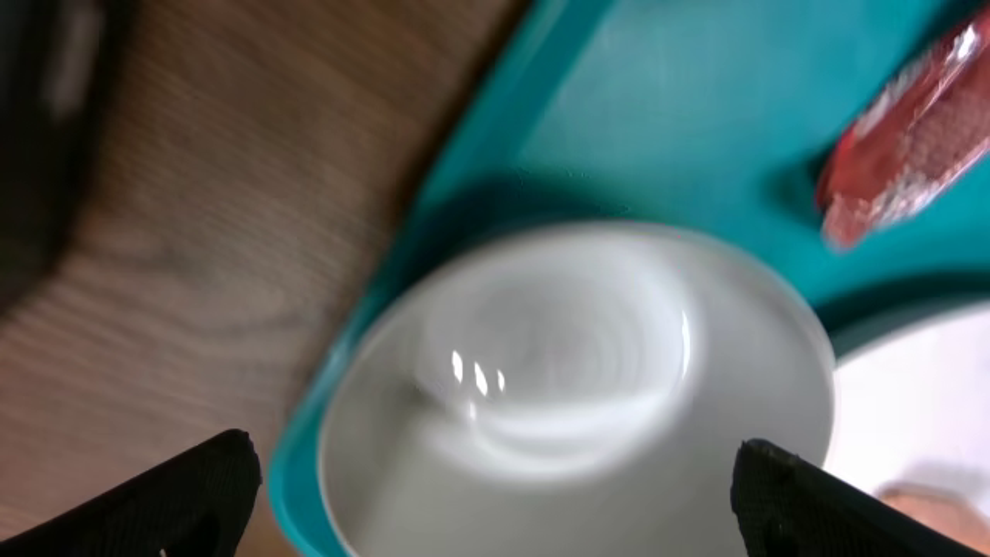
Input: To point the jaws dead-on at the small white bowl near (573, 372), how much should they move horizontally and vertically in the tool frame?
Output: To line the gripper up with the small white bowl near (573, 372) in its own frame, it should move 0.025 metres to the right and 0.024 metres down.
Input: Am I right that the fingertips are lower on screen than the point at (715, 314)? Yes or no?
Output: Yes.
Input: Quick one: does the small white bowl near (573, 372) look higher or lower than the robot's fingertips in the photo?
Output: In the photo, the small white bowl near (573, 372) appears higher than the robot's fingertips.
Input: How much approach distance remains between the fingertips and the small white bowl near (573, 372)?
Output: Something like 0.059 metres.
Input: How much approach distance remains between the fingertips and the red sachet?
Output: Something like 0.056 metres.
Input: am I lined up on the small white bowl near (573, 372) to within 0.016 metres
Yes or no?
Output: No
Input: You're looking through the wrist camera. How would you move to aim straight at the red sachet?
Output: Move 0.105 metres to the right and 0.049 metres up.
